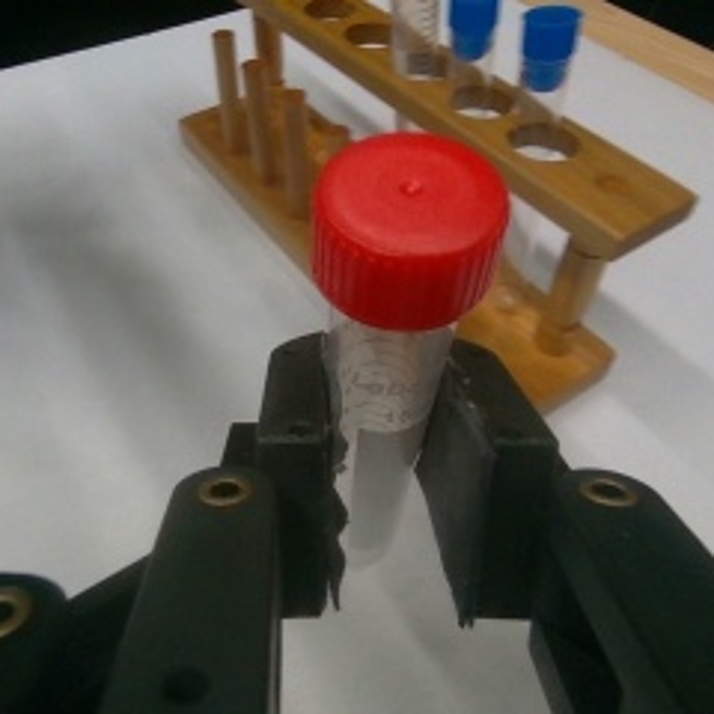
1. What would you say the width of the red cap near <409, 212> is?
around 1.7cm
